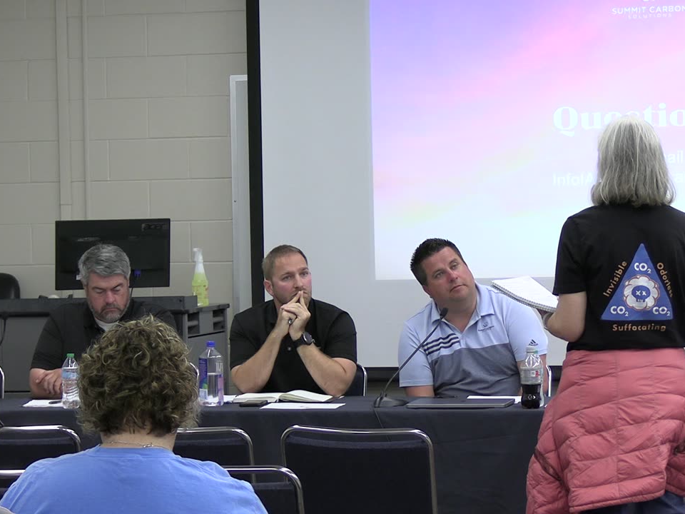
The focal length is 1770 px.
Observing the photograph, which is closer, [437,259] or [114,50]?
[437,259]

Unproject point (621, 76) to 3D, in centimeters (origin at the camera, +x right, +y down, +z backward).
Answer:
(134, -87, -855)

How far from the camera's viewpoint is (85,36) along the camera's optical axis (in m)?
9.99

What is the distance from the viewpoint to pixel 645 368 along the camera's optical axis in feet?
13.5

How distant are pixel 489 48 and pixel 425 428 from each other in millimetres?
3752

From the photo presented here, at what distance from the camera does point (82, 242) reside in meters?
8.71

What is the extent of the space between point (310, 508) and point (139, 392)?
5.88 feet

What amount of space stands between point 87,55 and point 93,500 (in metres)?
7.43

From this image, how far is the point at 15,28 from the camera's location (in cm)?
1014

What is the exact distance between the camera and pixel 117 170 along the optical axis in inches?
394

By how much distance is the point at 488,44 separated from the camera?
8.76 metres

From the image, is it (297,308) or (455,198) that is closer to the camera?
(297,308)

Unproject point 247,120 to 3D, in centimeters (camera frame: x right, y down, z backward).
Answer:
(-52, -74, -957)

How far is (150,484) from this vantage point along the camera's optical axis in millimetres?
2809

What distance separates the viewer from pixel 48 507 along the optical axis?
9.30ft

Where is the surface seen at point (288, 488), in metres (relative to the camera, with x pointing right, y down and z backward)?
(-0.11, 0.49, -3.73)

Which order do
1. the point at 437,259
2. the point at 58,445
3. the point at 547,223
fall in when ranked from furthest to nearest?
1. the point at 547,223
2. the point at 437,259
3. the point at 58,445

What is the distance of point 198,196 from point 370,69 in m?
1.48

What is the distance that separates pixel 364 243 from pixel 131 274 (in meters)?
1.19

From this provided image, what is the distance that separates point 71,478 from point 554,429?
5.75 ft

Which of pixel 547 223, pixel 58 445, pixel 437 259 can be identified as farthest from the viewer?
pixel 547 223

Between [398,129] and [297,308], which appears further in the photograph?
[398,129]

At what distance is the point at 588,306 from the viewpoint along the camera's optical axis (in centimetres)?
428
